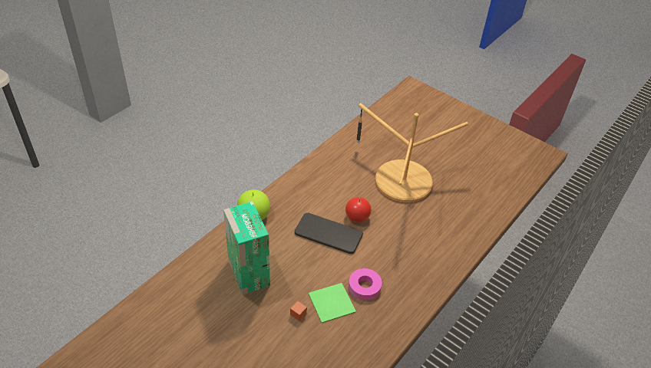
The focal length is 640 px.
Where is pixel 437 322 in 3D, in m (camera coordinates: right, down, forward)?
(0.396, 0.491, 2.280)

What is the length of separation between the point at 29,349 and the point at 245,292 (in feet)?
3.815

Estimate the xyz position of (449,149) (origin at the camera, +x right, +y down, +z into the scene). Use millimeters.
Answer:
(331, -91, 1718)

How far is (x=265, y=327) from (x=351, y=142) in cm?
60.8

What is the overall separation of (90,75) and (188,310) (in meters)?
1.754

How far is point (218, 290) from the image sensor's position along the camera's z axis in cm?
137.1

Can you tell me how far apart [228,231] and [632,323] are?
5.549ft

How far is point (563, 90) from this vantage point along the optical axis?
8.977 ft

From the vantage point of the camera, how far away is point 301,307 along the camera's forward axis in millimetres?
1321

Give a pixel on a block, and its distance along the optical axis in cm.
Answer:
(298, 310), 131.6 cm

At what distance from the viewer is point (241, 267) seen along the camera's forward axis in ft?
4.256

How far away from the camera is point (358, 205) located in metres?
1.486

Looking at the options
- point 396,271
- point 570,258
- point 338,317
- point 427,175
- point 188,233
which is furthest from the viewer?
point 188,233

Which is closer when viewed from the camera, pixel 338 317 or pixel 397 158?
pixel 338 317

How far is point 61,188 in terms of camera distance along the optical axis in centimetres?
264.4

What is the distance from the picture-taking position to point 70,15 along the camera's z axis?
2.554 meters

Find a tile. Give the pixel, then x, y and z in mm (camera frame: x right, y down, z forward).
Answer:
(332, 302), at (14, 251, 1360)

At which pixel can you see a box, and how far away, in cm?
(247, 247), 126.1 cm

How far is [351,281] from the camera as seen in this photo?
1.379 meters

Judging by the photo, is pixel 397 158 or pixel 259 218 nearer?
pixel 259 218
